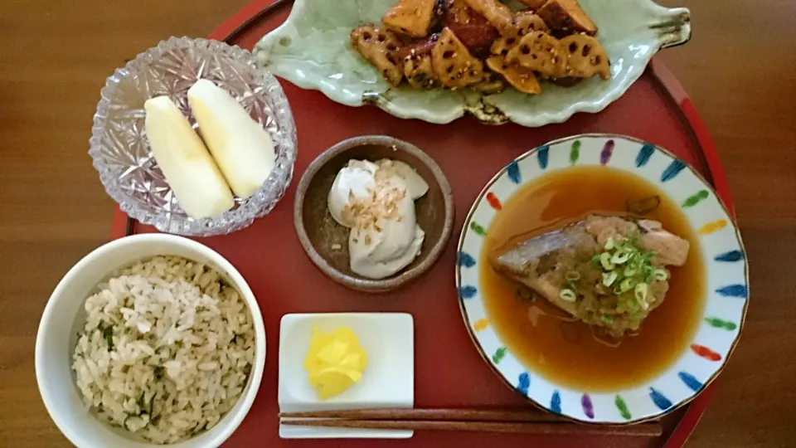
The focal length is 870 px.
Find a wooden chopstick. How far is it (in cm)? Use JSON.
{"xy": [465, 421], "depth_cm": 49.6}
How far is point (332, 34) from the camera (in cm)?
55.3
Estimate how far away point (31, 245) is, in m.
0.567
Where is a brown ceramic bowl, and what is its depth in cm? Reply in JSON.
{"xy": [336, 235], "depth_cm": 52.3}
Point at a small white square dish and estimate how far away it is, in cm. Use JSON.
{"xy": [375, 377], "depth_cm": 50.0}
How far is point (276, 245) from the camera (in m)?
0.529
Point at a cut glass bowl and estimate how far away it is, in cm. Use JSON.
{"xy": [175, 82], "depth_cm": 53.6}
